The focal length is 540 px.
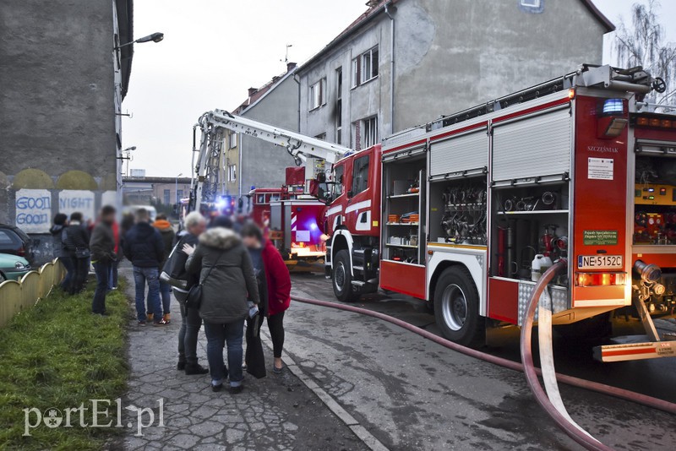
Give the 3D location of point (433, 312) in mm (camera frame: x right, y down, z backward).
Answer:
(1508, 1375, -8461)

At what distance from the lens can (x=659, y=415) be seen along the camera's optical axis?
4805 millimetres

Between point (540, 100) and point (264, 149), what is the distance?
2870 cm

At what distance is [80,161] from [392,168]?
790 cm

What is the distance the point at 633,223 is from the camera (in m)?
5.66

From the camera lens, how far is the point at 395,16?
746 inches

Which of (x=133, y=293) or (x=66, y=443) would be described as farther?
(x=133, y=293)

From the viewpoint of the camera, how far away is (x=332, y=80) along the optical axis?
79.6 ft

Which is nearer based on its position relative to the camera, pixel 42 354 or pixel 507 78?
pixel 42 354

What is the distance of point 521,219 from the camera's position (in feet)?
20.8

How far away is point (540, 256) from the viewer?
5.80 m

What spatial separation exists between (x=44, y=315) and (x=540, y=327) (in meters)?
6.29

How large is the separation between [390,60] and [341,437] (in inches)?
657

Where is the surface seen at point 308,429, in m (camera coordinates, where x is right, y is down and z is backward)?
(-0.24, 1.66, -4.38)

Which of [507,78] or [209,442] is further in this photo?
[507,78]

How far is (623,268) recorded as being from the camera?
560 cm

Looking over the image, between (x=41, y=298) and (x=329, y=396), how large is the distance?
510cm

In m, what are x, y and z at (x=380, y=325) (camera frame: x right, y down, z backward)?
(0.69, 1.61, -8.65)

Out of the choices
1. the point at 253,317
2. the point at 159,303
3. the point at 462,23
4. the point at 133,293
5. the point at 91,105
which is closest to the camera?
the point at 91,105

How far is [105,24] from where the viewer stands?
6.31 ft

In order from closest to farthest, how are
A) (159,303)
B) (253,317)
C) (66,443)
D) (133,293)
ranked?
(66,443) < (253,317) < (159,303) < (133,293)

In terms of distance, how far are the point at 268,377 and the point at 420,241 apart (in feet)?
11.5

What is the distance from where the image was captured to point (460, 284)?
715 cm
